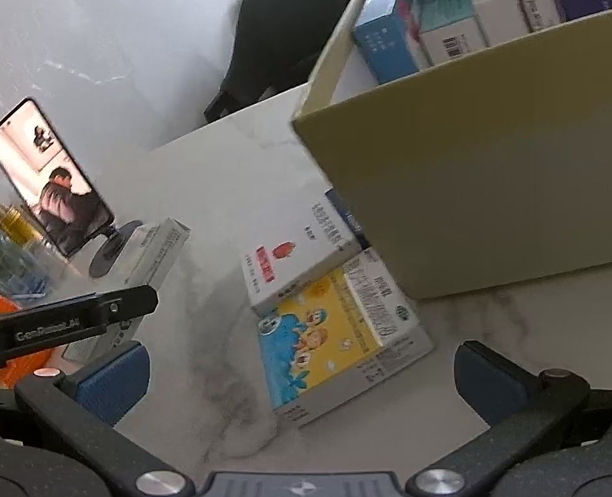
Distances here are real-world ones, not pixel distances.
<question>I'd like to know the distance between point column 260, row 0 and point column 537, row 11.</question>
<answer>1.017 m</answer>
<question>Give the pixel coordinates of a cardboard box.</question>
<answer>column 584, row 162</answer>
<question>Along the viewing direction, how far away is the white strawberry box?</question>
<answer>0.272 m</answer>
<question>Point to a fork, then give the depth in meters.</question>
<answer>fork not found</answer>
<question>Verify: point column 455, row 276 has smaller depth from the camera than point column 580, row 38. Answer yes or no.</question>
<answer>no</answer>
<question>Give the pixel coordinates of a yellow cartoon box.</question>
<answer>column 336, row 334</answer>
